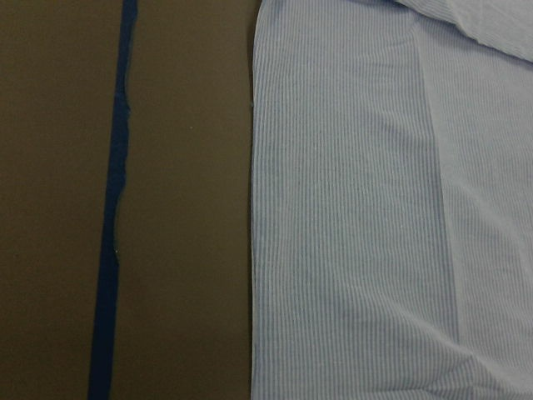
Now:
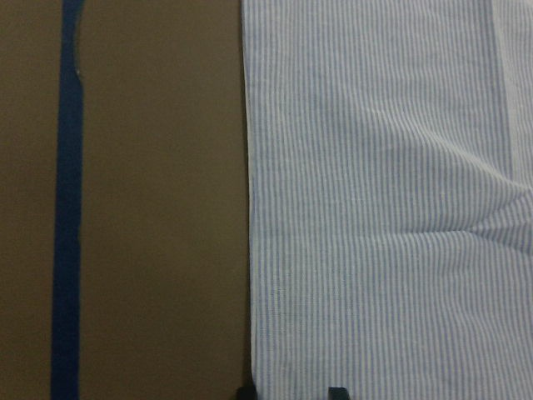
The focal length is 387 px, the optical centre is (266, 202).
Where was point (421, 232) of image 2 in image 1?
[388, 391]
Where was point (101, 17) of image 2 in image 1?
[138, 206]
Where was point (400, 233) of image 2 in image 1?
[371, 392]
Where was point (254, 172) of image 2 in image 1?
[257, 343]
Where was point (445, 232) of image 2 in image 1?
[407, 390]
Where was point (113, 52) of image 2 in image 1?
[147, 237]
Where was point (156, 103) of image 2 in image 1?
[180, 282]
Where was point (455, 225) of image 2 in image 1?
[415, 385]
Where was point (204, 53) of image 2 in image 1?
[220, 238]
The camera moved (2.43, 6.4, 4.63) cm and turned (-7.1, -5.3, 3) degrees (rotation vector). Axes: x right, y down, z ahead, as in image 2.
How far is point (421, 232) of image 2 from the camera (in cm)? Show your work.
Same point in image 1: (388, 391)
Lens distortion: small
With the camera's turn undone = (388, 391) rotated by (7.1, 5.3, -3) degrees = (430, 333)
Disparity in y = 333 − 232 = 101 px
Pixels from centre = 333 − 202 = 131 px
Depth = (focal length × move down − pixels from centre × move ahead) ÷ disparity = (387 × 6.4 − 131 × 4.63) ÷ 101 = (2476.8 − 606.53) ÷ 101 = 1870.27 ÷ 101 = 18.5 cm
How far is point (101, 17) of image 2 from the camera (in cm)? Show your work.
Same point in image 1: (138, 206)
Lens distortion: small
With the camera's turn undone = (138, 206) rotated by (7.1, 5.3, -3) degrees = (175, 164)
Disparity in y = 164 − 17 = 147 px
Pixels from centre = 164 − 202 = -38 px
Depth = (focal length × move down − pixels from centre × move ahead) ÷ disparity = (387 × 6.4 − (-38) × 4.63) ÷ 147 = (2476.8 − (-175.94)) ÷ 147 = 2652.74 ÷ 147 = 18.0 cm
